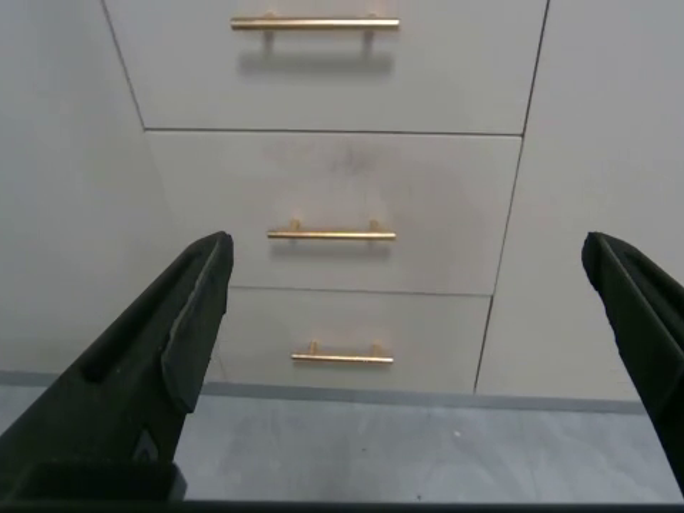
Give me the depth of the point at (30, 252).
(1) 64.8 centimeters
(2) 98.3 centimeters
(1)
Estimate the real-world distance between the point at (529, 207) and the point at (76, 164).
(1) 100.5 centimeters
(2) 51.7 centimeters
(2)
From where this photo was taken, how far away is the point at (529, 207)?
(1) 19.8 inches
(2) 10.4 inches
(1)
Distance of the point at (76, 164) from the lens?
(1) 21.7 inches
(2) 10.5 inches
(1)
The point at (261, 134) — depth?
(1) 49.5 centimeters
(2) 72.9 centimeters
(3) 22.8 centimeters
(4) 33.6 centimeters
(1)
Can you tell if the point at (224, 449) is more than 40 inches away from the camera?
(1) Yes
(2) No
(2)
